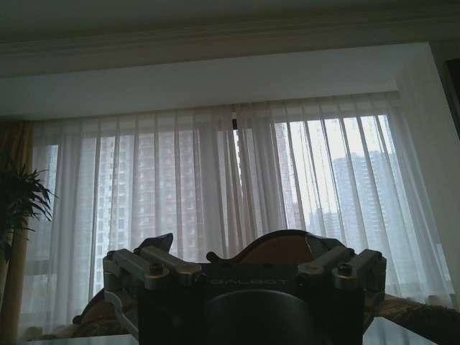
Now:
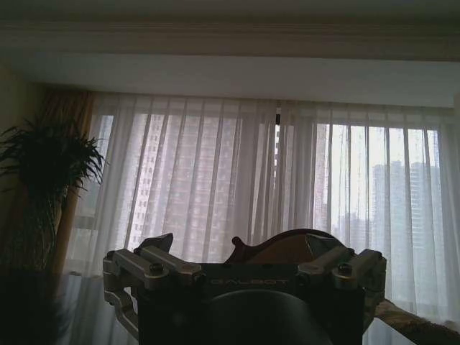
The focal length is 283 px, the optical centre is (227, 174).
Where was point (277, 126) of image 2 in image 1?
[235, 132]
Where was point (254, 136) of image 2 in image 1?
[213, 145]
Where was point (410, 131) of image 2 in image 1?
[362, 118]
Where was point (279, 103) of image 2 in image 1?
[234, 107]
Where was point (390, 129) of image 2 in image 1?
[344, 119]
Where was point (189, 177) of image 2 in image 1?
[151, 198]
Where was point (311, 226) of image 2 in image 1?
[286, 227]
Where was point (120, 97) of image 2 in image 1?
[63, 123]
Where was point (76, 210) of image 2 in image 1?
[26, 256]
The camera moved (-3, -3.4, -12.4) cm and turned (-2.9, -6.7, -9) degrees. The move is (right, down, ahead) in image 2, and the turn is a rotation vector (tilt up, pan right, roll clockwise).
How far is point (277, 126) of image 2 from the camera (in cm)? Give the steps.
In image 1: (235, 132)
Lens distortion: small
Corrected for the turn = (235, 132) rotated by (2.9, 6.7, 9) degrees = (276, 121)
Disparity in y = 121 - 126 = -5 px, too small to triangulate
Depth ≈ 278.2 cm
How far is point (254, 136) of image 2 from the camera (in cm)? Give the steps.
In image 1: (213, 145)
Lens distortion: small
Corrected for the turn = (213, 145) rotated by (2.9, 6.7, 9) degrees = (252, 131)
Disparity in y = 131 - 136 = -5 px, too small to triangulate
Depth ≈ 274.2 cm
